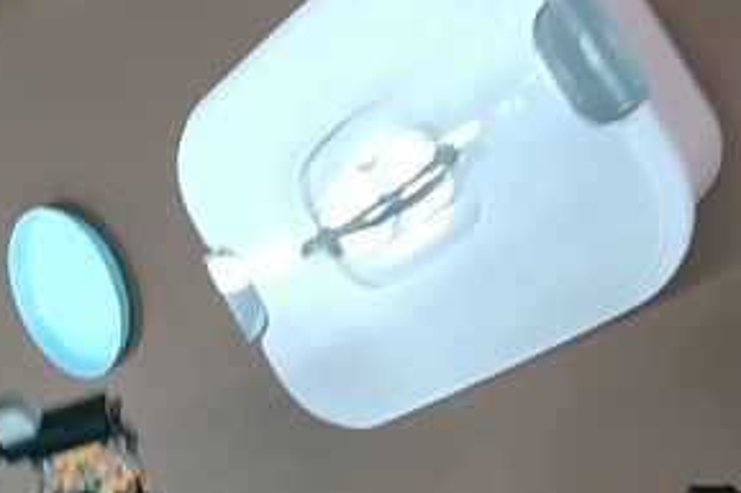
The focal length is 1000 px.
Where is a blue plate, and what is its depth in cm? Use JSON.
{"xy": [70, 288], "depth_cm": 102.5}
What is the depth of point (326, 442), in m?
0.882
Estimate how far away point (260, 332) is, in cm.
65.6
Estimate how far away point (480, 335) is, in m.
0.562
